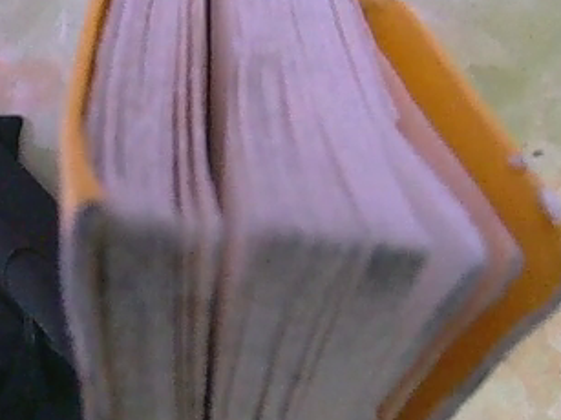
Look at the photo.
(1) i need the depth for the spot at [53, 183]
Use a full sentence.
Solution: The range from the camera to the spot at [53, 183] is 0.385m.
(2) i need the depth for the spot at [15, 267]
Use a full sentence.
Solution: The range from the camera to the spot at [15, 267] is 0.290m.
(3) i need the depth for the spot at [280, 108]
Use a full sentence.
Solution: The range from the camera to the spot at [280, 108] is 0.054m.
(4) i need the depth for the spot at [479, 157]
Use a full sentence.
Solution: The range from the camera to the spot at [479, 157] is 0.059m.
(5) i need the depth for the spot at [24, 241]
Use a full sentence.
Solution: The range from the camera to the spot at [24, 241] is 0.296m.
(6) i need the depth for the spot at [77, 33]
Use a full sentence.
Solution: The range from the camera to the spot at [77, 33] is 0.388m.
